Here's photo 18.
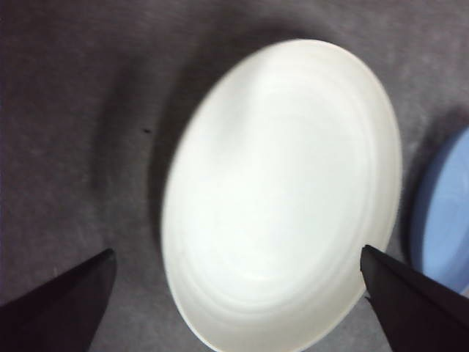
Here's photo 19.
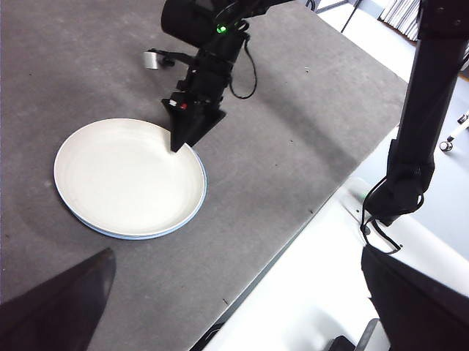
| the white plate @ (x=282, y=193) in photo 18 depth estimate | 23.4 cm. |
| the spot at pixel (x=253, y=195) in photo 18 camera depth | 22.0 cm. |
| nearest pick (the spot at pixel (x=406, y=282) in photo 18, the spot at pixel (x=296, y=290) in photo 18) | The spot at pixel (x=406, y=282) in photo 18. |
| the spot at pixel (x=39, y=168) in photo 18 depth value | 14.9 cm. |
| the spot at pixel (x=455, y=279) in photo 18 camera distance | 39.8 cm. |
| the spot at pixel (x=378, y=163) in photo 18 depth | 27.9 cm. |
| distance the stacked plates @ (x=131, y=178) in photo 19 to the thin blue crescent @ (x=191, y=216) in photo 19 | 11.0 cm. |
